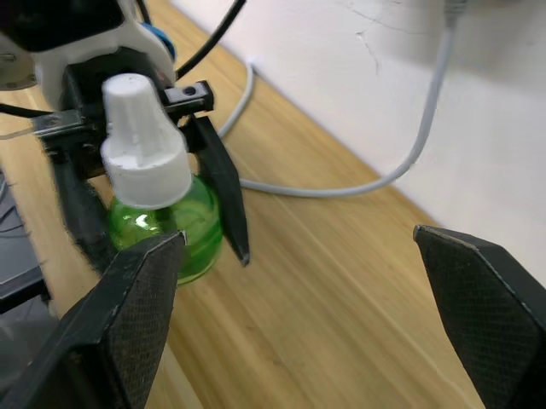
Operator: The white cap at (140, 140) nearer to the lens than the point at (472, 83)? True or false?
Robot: True
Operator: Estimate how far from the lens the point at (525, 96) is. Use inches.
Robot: It's roughly 7.9 inches from the lens.
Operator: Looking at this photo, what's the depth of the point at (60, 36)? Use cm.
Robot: Roughly 12.5 centimetres from the viewpoint.
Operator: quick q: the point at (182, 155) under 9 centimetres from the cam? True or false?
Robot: False
